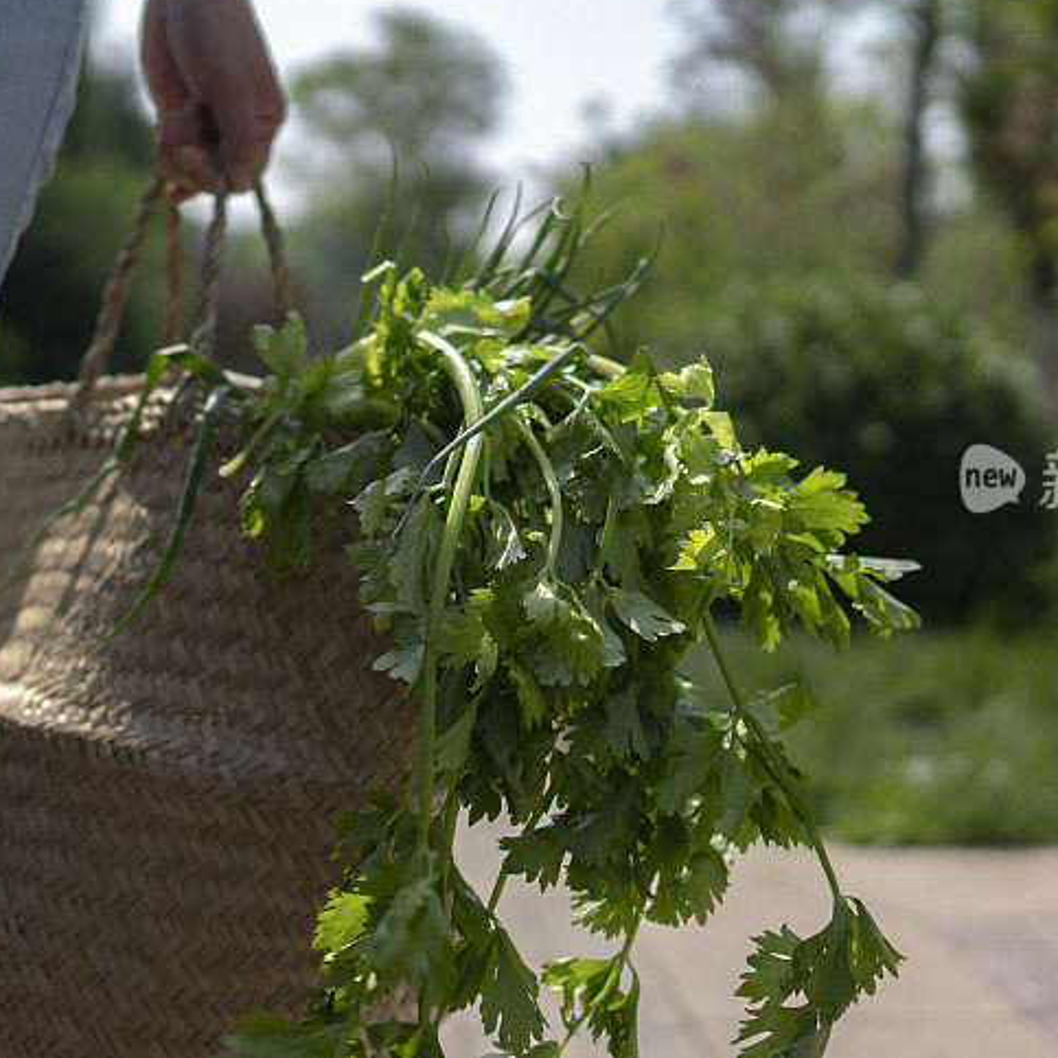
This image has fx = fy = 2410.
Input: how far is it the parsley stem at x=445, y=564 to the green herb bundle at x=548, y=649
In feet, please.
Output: 0.2 feet.
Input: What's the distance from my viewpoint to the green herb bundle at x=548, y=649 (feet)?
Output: 4.1 feet.
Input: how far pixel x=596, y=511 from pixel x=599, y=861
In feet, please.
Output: 0.6 feet.
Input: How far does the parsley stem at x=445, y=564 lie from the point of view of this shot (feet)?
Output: 4.1 feet.
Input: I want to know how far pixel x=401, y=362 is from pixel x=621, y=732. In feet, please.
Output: 0.8 feet.
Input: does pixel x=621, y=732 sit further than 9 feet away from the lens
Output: No.
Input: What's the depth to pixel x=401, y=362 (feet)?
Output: 4.3 feet.
